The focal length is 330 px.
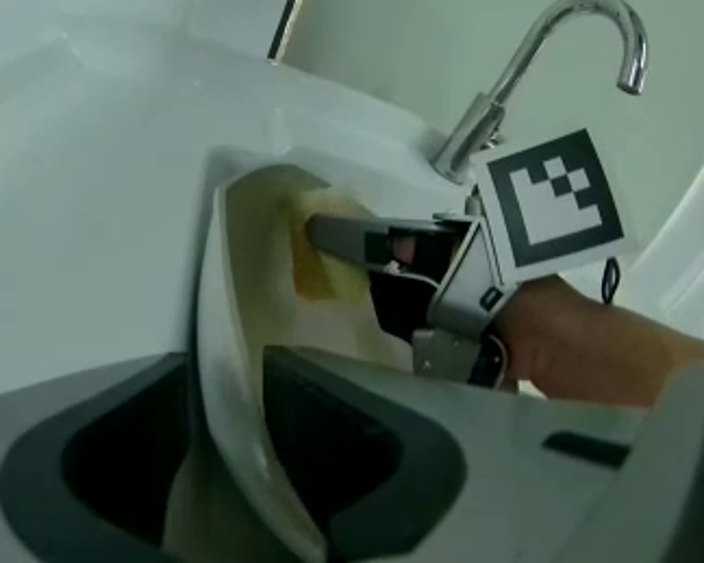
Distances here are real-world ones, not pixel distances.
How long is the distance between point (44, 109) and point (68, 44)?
5.06 inches

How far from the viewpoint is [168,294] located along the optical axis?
0.142 metres

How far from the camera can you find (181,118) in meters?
0.232

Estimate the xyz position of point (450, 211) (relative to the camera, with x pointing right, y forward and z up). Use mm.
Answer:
(117, 396, 76)

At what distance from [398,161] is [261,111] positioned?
0.167 m

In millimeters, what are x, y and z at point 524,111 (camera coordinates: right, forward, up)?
(372, 624, 311)

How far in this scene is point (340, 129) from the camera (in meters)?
0.356

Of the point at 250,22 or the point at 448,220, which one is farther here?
the point at 250,22

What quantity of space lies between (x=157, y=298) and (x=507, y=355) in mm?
174

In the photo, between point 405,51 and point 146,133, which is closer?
point 146,133

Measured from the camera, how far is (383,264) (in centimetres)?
21.2

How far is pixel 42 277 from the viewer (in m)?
0.105

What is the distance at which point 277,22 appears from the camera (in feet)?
0.903

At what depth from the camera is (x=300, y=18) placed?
1.288 ft

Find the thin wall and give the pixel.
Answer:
[222, 348]

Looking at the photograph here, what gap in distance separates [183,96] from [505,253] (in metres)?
0.300

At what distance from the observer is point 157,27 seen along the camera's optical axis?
233 mm

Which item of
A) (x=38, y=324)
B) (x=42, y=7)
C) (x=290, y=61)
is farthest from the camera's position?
(x=290, y=61)
